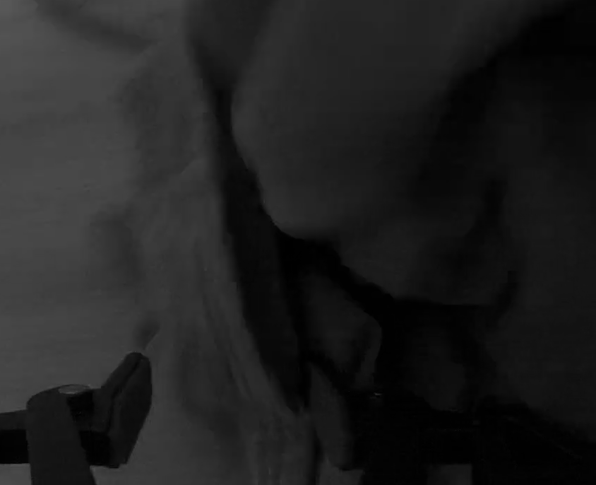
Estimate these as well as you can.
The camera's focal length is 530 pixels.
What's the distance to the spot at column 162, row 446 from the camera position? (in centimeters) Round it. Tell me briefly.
21 centimetres, roughly.
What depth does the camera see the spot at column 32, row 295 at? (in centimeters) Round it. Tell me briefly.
Roughly 24 centimetres from the viewpoint.
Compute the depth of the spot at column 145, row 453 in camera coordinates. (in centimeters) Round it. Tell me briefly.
The depth is 21 centimetres.
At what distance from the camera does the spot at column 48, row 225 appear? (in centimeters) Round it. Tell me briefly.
Close to 26 centimetres.
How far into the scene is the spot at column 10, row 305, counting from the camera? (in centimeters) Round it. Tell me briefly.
Depth: 24 centimetres.
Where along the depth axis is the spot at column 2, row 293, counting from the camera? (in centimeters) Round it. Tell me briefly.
Maybe 24 centimetres.
